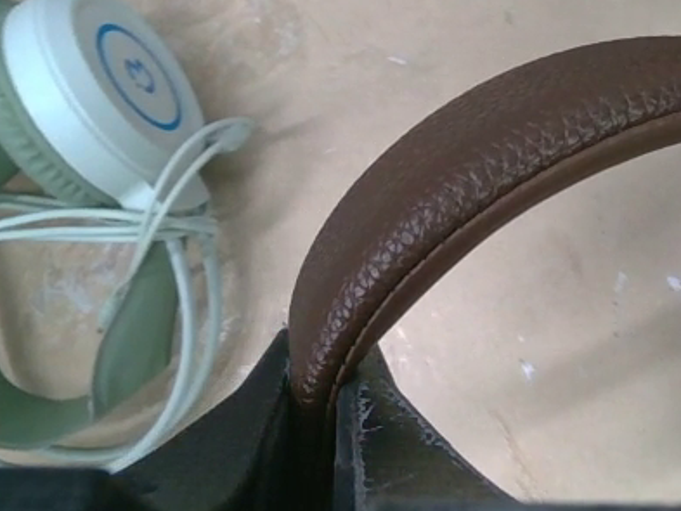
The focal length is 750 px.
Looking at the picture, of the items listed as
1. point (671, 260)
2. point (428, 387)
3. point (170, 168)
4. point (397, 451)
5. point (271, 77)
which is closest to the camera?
point (397, 451)

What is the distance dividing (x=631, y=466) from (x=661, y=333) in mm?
57

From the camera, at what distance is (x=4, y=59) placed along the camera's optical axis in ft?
0.913

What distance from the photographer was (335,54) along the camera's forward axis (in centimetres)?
35.1

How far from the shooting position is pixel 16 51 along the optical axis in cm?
27.7

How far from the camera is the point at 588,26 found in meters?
0.318

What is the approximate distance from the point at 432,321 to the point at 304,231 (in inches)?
2.88

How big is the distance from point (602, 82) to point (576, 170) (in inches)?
0.56

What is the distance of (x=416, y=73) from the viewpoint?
339mm

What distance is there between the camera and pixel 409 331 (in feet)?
1.102

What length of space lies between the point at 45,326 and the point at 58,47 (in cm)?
16.6

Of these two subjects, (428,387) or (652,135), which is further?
(428,387)

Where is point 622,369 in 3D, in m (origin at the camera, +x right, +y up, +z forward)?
(0.119, -0.048, 0.310)

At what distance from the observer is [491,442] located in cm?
32.4

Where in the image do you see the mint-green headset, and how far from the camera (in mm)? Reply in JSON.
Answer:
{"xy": [61, 90], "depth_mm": 273}

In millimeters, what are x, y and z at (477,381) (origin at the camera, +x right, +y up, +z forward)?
(60, -55, 327)

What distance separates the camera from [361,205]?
0.111 metres

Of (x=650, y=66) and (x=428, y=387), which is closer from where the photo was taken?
(x=650, y=66)
